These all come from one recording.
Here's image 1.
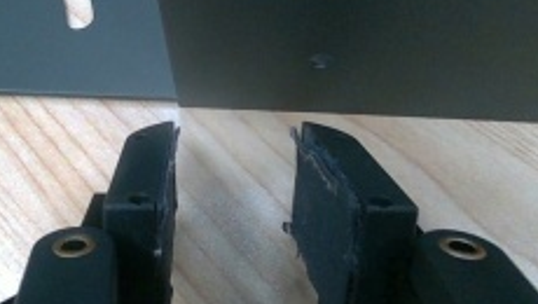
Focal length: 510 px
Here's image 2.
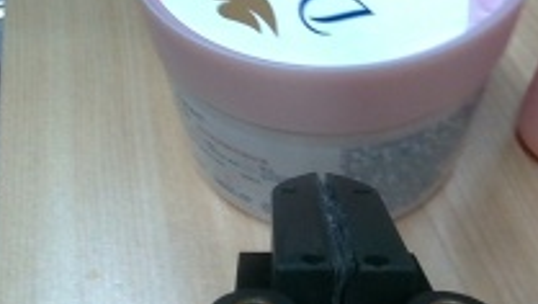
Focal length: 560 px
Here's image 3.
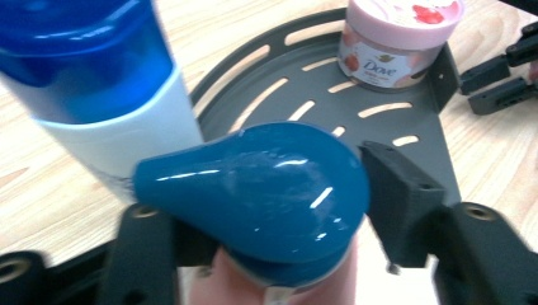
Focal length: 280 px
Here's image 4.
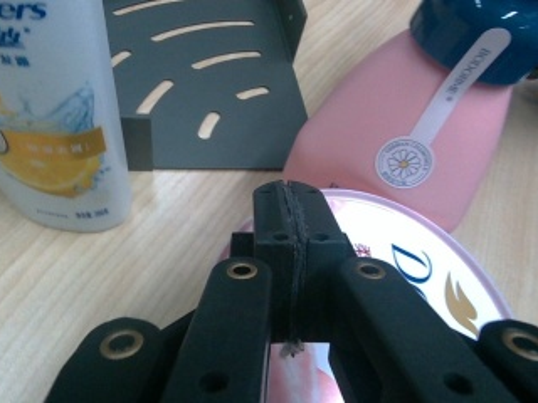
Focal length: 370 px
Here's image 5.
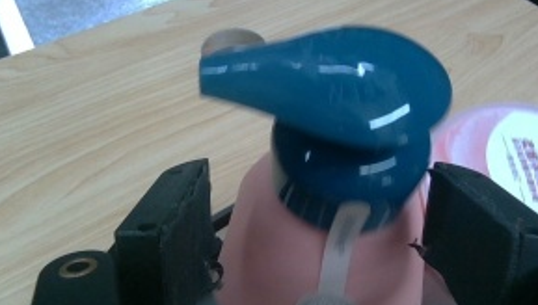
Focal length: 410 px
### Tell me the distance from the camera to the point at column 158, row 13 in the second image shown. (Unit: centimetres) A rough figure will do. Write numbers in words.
Twelve centimetres.

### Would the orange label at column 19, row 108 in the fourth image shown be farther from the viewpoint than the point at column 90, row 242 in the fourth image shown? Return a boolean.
False

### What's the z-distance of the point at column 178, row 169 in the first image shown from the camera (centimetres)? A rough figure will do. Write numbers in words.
Twelve centimetres.

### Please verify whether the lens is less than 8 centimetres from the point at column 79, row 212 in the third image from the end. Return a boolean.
False

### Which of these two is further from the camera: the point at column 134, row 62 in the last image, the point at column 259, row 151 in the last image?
The point at column 134, row 62 in the last image.

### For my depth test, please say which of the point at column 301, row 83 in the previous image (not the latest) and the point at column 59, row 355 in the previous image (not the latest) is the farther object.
The point at column 301, row 83 in the previous image (not the latest).

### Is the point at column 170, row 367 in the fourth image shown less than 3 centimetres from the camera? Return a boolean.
False

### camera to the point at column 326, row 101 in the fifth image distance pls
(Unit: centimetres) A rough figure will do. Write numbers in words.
Seven centimetres.

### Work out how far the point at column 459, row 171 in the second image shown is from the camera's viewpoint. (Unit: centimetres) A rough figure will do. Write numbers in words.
Eighteen centimetres.

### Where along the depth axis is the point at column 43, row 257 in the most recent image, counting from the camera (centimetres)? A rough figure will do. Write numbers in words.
Twenty-one centimetres.

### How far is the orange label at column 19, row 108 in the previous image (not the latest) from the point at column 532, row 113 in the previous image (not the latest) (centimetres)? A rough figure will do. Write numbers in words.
Thirty-six centimetres.

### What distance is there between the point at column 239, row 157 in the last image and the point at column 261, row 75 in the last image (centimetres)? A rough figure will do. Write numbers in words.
Nineteen centimetres.

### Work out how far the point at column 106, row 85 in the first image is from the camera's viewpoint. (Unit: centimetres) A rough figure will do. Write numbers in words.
Thirteen centimetres.

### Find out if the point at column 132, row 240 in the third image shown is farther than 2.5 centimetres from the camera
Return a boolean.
True

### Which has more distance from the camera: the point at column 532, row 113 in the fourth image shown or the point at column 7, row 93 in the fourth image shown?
The point at column 532, row 113 in the fourth image shown.

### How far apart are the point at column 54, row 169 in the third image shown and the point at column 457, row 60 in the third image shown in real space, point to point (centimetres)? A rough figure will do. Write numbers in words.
Forty-one centimetres.

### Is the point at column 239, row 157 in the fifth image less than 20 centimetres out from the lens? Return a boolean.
False

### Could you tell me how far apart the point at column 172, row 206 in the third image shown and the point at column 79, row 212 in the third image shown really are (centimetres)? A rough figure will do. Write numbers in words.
Eighteen centimetres.

